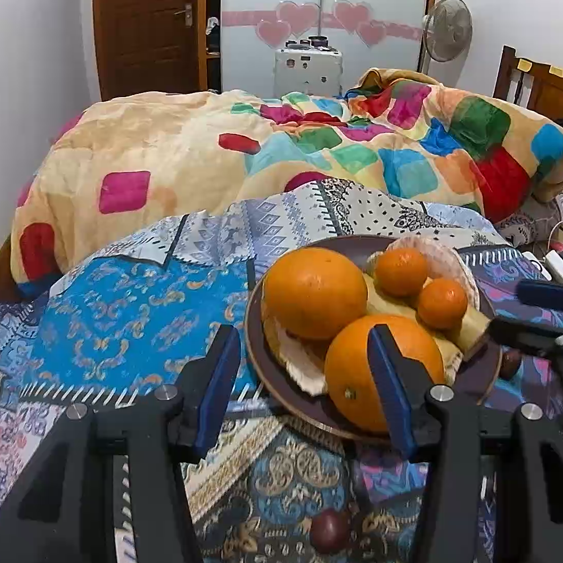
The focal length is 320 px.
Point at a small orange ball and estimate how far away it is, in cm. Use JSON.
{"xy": [402, 269], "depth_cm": 20.1}
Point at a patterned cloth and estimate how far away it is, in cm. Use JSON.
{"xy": [117, 330], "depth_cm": 22.2}
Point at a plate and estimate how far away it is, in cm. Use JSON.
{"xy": [476, 374], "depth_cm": 18.8}
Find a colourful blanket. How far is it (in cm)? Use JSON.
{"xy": [145, 158], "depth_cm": 50.1}
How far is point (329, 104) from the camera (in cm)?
99.0
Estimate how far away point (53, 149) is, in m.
0.487
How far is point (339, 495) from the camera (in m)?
0.141
